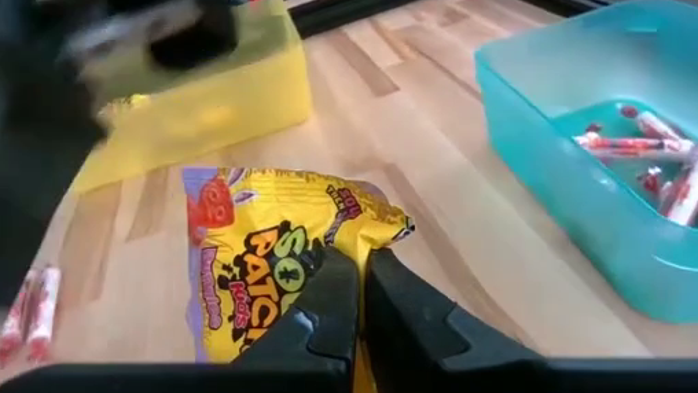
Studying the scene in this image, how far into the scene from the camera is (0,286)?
0.113m

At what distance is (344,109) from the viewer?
404mm

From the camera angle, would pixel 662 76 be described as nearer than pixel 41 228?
No

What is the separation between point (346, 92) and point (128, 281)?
253 millimetres

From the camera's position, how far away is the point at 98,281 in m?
0.298

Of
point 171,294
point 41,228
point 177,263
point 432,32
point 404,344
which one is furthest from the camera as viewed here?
point 432,32

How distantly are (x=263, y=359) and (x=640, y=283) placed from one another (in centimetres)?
19.5

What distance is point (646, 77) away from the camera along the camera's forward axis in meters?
0.312

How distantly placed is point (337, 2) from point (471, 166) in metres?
0.384

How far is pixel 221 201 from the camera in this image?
121 millimetres

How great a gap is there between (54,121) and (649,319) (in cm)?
25.3

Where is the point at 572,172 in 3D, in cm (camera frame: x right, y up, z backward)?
(10.7, 1.2, -22.0)

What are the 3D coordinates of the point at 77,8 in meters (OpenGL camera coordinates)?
(-0.092, 0.064, -0.145)

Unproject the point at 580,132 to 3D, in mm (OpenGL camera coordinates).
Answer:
(155, 43, -308)

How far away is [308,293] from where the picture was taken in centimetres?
8.1

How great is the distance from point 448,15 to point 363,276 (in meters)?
0.487

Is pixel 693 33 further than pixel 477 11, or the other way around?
pixel 477 11

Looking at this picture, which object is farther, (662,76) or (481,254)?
(662,76)

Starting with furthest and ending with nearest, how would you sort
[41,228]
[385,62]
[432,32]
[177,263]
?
[432,32] → [385,62] → [177,263] → [41,228]

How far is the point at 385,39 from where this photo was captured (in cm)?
50.4

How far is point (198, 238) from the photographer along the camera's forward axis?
12.0cm

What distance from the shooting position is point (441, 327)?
0.069 m

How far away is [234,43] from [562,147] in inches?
6.26
